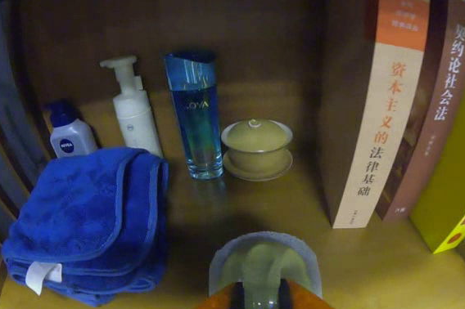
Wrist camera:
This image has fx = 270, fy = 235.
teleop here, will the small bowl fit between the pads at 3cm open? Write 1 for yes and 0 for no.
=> 0
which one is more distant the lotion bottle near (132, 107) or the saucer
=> saucer
